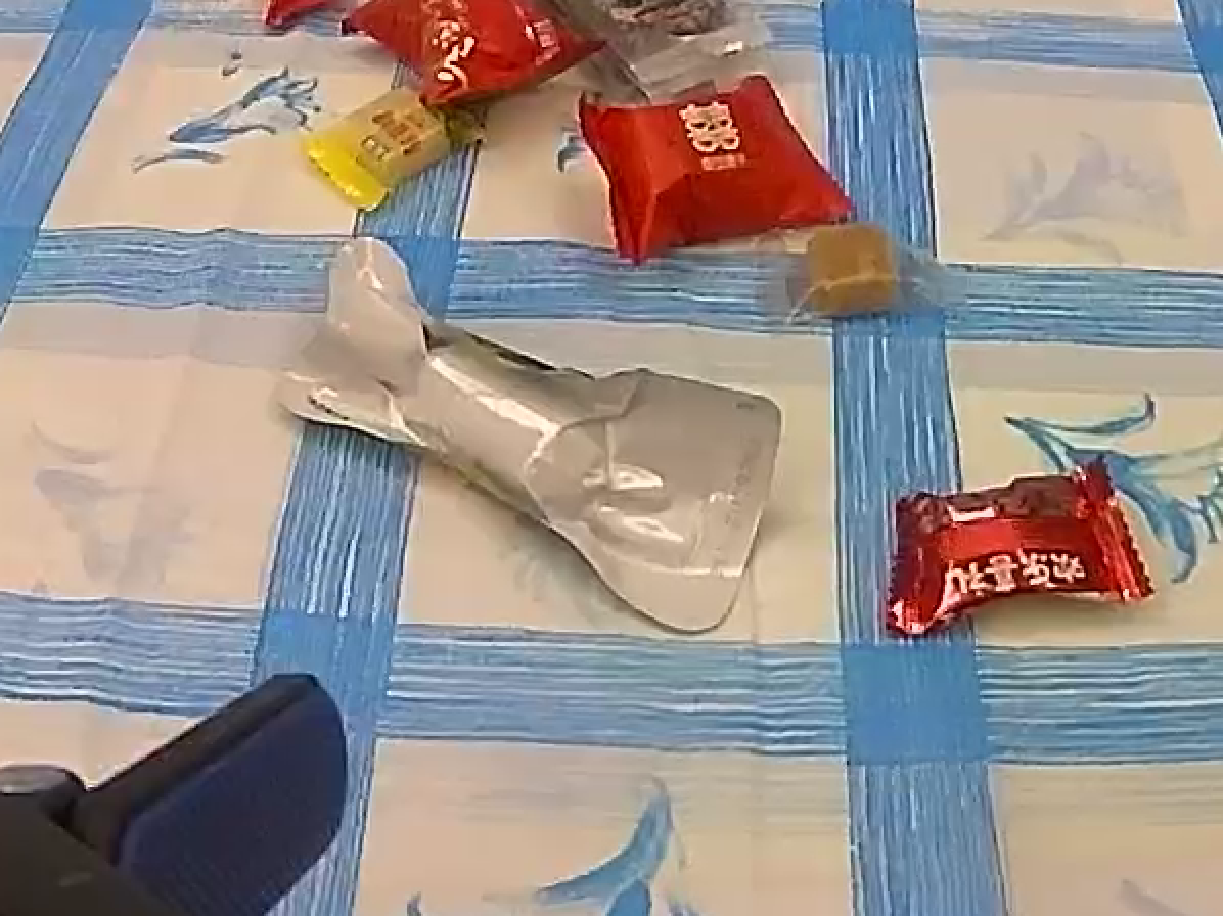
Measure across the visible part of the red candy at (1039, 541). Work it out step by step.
Actual size ≈ 5.1 cm
Endpoints: (890, 566), (1132, 527)
Apparent size = √((1132 − 890)² + (566 − 527)²) = 245 px
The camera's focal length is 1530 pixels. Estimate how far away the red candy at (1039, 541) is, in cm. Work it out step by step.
Distance = focal length × actual size ÷ apparent size = 1530 × 5.1 ÷ 245 = 31.8 cm
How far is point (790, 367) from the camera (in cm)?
35.8
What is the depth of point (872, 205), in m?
0.40
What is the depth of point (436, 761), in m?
0.28
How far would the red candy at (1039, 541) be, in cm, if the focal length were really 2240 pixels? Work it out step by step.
Distance = focal length × actual size ÷ apparent size = 2240 × 5.1 ÷ 245 = 46.6 cm
